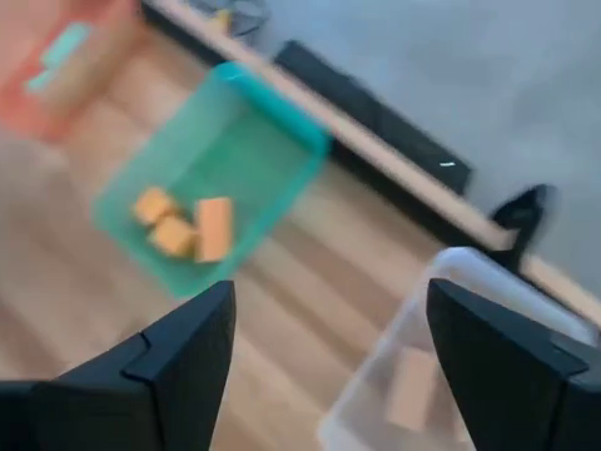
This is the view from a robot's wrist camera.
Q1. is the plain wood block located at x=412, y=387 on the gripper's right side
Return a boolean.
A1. true

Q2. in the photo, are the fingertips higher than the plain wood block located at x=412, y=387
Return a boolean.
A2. true

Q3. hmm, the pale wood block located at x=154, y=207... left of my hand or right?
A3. left

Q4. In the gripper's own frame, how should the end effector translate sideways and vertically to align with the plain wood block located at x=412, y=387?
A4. 8.4 centimetres to the right, 18.5 centimetres down

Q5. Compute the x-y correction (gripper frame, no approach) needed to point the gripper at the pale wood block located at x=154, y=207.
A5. 14.7 centimetres to the left, 6.4 centimetres down

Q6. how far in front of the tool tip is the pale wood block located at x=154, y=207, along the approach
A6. 27.4 centimetres

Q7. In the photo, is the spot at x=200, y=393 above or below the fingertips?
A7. below

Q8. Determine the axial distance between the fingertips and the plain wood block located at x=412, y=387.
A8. 16.9 centimetres

